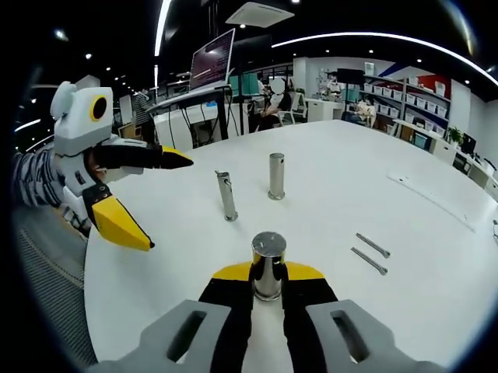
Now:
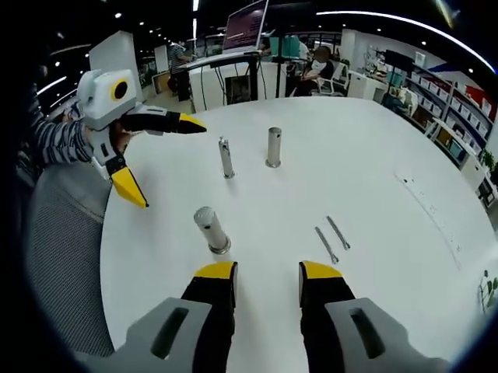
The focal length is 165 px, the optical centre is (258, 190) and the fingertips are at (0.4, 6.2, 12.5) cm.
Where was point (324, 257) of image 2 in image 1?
[371, 272]
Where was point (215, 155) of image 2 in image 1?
[209, 198]
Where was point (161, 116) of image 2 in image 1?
[141, 148]
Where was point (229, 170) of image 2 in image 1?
[231, 211]
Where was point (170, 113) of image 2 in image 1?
[151, 144]
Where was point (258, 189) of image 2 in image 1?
[272, 225]
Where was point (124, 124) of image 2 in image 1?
[98, 160]
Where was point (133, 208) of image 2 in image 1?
[121, 258]
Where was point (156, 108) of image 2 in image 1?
[133, 141]
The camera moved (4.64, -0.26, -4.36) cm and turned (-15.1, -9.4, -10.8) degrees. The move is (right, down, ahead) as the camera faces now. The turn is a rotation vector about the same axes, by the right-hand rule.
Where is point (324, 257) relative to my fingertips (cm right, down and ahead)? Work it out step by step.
Same point in image 1: (371, 272)
Lens distortion: too large to triangulate
Estimated depth ~ 17.0 cm
Right of the camera ~ 7.6 cm
Down from the camera ~ 7.9 cm
From the fingertips = (right, down, depth) - fingertips = (7.6, 7.9, 17.0) - (0.4, 6.2, 12.5) = (7.2, 1.7, 4.5) cm
Between the fingers? no
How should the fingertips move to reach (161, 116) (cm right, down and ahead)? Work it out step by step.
Same point in image 1: (141, 148)
Lens distortion: too large to triangulate
Estimated depth ~ 19.1 cm
Right of the camera ~ -14.0 cm
Down from the camera ~ -10.6 cm
From the fingertips = (right, down, depth) - fingertips = (-14.0, -10.6, 19.1) - (0.4, 6.2, 12.5) = (-14.4, -16.8, 6.6) cm
Between the fingers? no
